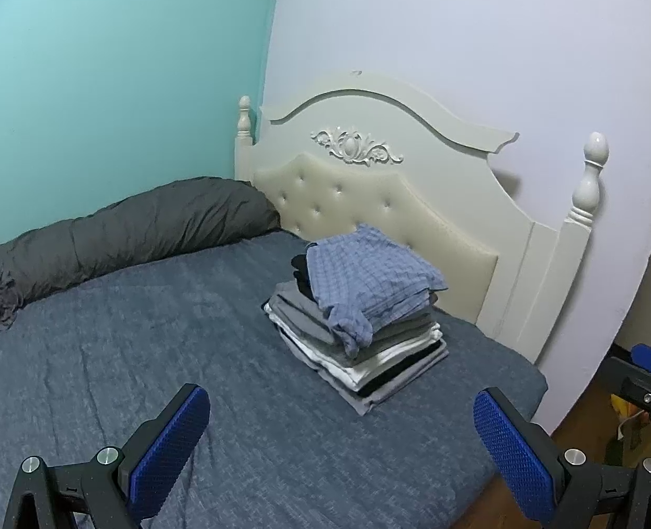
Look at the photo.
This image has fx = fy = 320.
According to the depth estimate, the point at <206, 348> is 702 millimeters from the camera.
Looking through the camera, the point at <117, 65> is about 935 millimeters away.
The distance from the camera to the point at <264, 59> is 1353 millimeters.
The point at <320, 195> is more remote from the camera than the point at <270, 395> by 514 millimeters.
